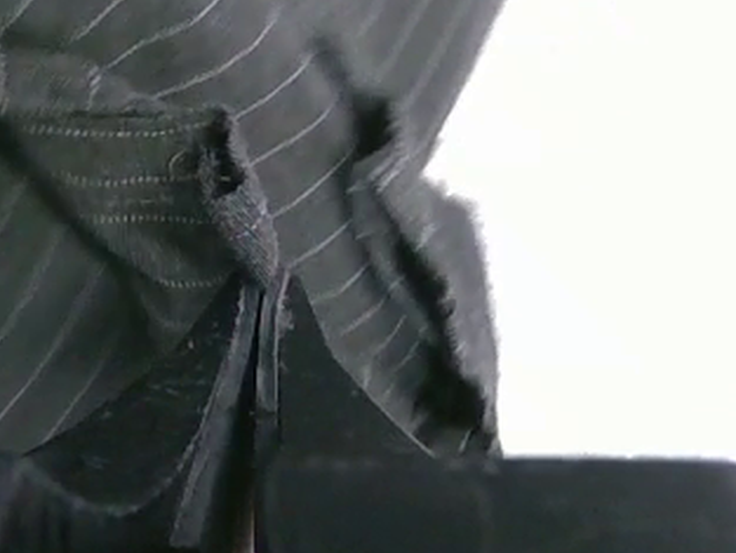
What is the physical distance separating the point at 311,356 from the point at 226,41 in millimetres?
80

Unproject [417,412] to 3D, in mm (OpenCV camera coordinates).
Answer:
(12, 33, 232)

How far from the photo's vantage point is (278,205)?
0.184 metres

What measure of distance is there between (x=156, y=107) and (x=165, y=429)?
0.083 metres

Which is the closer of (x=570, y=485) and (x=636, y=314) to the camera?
(x=570, y=485)

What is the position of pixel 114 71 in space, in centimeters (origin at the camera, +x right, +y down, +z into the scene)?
(-4.4, -3.6, 15.6)

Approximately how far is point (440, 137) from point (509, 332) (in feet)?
0.307

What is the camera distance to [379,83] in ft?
0.736

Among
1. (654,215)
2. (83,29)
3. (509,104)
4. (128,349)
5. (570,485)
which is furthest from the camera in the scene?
(654,215)

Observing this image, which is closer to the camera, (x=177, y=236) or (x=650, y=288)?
(x=177, y=236)

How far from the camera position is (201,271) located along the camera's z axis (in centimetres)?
16.5

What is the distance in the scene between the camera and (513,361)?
0.352 metres

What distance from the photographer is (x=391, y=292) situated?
8.24 inches

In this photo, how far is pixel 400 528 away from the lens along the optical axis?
0.034m

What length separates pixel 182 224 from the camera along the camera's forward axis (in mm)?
159

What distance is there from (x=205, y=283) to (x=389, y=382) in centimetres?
7.1

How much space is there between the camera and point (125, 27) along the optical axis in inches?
6.00

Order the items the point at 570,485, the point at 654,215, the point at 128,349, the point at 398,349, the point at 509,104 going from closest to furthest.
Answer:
1. the point at 570,485
2. the point at 128,349
3. the point at 398,349
4. the point at 509,104
5. the point at 654,215

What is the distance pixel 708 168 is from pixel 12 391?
37.0cm

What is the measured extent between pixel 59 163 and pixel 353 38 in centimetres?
8.3

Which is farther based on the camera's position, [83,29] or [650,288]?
[650,288]

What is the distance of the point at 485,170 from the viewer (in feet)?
1.001

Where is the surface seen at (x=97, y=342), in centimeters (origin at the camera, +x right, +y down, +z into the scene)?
(-5.2, 1.3, 17.7)
